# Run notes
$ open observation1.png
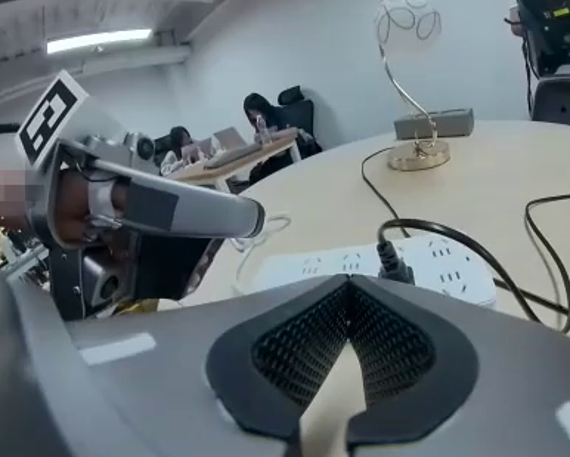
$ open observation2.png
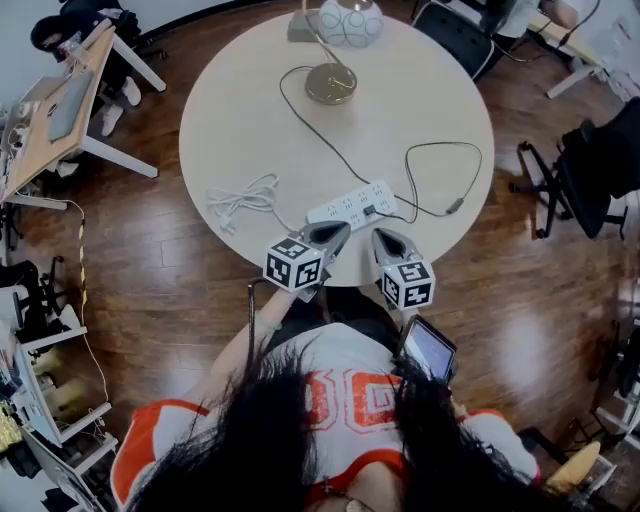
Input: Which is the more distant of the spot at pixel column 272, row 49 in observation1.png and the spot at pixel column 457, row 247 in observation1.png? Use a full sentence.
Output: Between the spot at pixel column 272, row 49 in observation1.png and the spot at pixel column 457, row 247 in observation1.png, the greater distance from the camera belongs to the spot at pixel column 272, row 49 in observation1.png.
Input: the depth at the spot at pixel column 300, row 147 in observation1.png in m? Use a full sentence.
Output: The spot at pixel column 300, row 147 in observation1.png lies at roughly 1.80 m from the camera.
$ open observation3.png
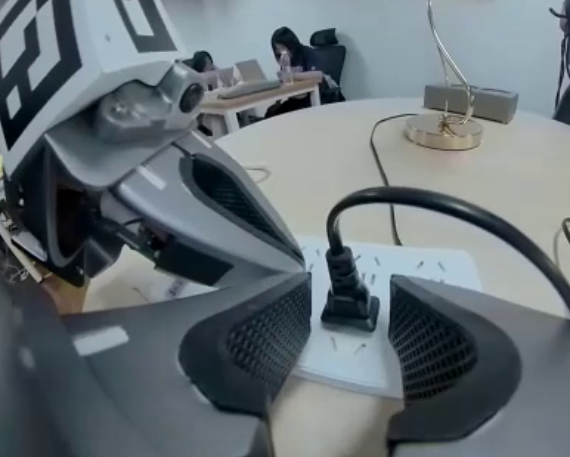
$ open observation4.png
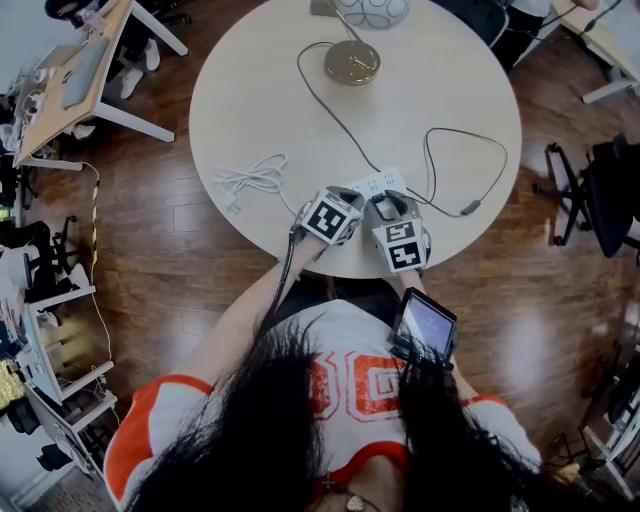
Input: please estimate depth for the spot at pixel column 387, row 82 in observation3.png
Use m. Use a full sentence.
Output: The spot at pixel column 387, row 82 in observation3.png appears at a camera distance of 1.39 m.
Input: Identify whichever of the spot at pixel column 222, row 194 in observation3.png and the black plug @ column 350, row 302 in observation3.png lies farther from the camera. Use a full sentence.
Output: Of the two, the spot at pixel column 222, row 194 in observation3.png and the black plug @ column 350, row 302 in observation3.png, the farther is the spot at pixel column 222, row 194 in observation3.png.
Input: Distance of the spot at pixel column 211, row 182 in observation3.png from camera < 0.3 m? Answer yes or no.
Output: yes
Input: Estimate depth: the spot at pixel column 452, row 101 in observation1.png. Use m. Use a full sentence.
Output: The distance from the camera to the spot at pixel column 452, row 101 in observation1.png comes out to 1.12 m.
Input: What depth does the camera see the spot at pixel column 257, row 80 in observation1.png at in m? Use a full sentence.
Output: By my estimate, the spot at pixel column 257, row 80 in observation1.png is 2.17 m from the camera.
